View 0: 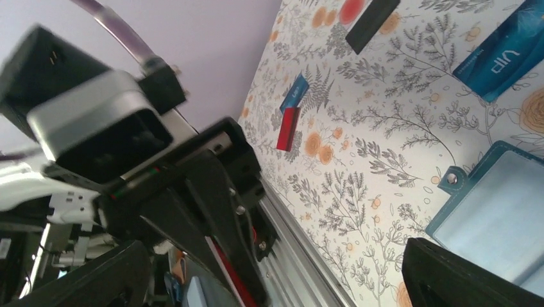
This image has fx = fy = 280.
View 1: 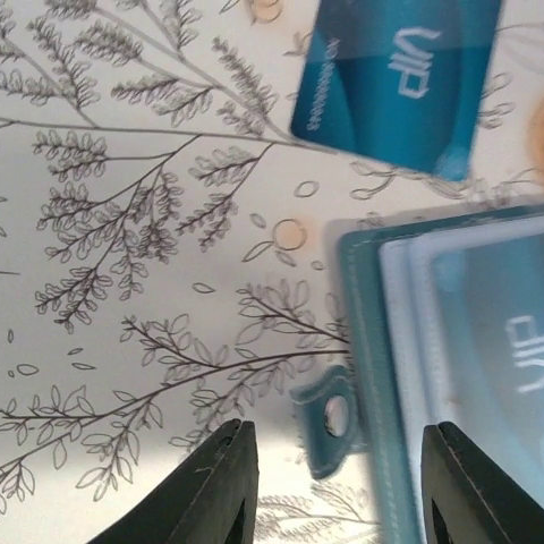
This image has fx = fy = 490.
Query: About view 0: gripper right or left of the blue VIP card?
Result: Left
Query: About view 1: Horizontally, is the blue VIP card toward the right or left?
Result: Right
